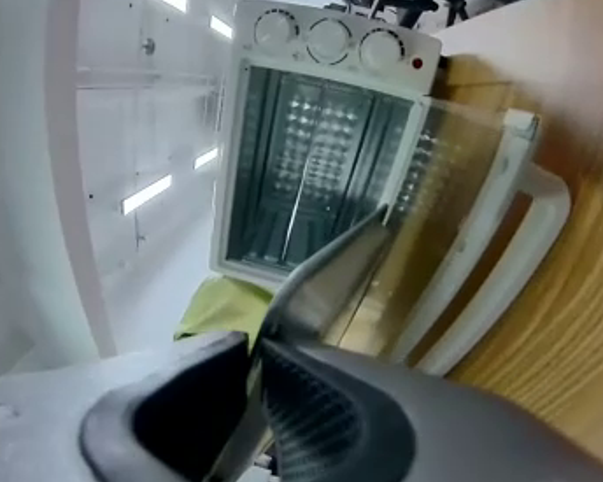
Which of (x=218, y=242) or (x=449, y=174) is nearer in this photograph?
(x=449, y=174)

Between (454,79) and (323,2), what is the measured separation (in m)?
5.57

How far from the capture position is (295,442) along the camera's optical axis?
3.67 inches

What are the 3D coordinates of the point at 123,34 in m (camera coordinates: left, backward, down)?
(2.109, -2.183, -2.514)

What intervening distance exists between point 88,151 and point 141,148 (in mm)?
1004

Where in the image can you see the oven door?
[493, 202]

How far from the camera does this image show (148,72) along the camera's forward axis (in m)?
2.86

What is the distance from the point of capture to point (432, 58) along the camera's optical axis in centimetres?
26.1

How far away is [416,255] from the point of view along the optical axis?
0.32m

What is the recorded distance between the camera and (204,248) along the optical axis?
174.76 inches

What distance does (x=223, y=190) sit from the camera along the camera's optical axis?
0.37m

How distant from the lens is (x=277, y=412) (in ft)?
0.34

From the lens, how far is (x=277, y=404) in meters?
0.10

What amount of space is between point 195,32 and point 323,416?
207.87 inches

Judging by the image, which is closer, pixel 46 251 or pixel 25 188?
pixel 25 188

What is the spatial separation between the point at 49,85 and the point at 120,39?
2.42 meters

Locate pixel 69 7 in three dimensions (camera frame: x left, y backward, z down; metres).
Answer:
(1.063, -0.660, -1.088)

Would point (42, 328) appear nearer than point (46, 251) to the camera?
No
